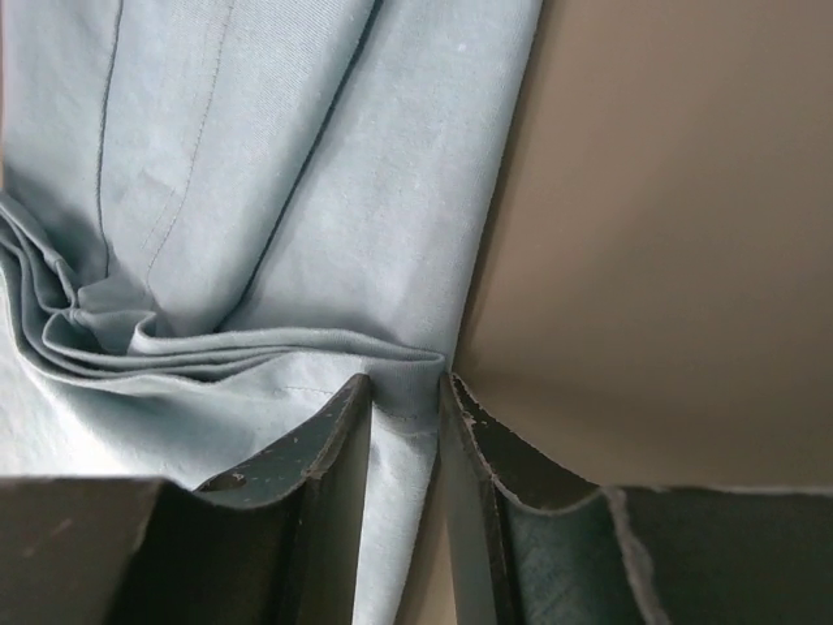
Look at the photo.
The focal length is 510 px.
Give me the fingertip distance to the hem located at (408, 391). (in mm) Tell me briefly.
5 millimetres from the fingertips.
